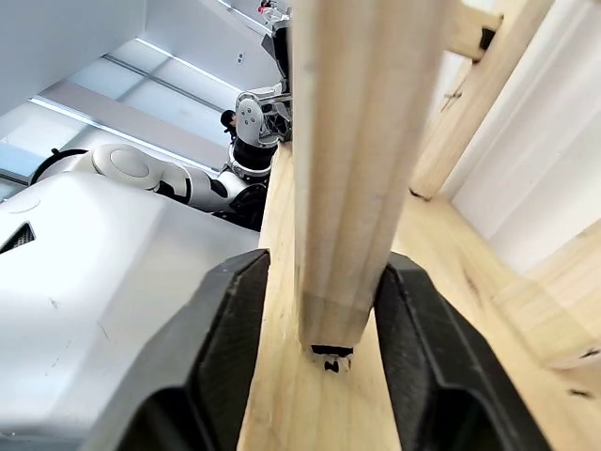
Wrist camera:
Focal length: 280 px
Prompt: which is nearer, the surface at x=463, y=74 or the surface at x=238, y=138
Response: the surface at x=463, y=74

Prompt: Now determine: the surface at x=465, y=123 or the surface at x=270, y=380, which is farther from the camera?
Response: the surface at x=465, y=123

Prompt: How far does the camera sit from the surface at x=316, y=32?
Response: approx. 5.3 cm

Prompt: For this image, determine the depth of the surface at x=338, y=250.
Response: approx. 7.9 cm

